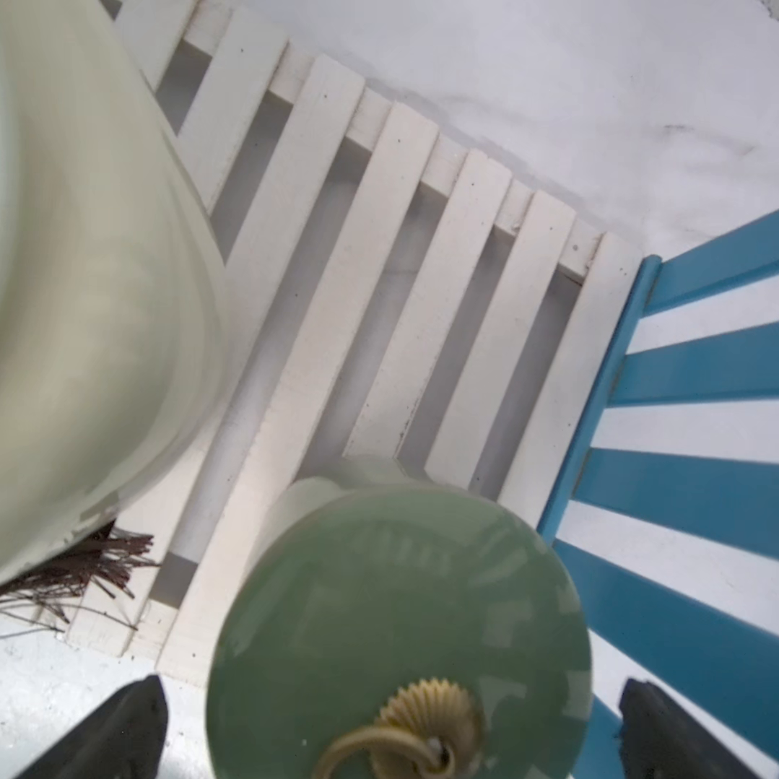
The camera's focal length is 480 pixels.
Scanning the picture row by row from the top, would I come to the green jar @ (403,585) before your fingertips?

yes

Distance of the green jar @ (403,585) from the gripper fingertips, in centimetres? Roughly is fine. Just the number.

3

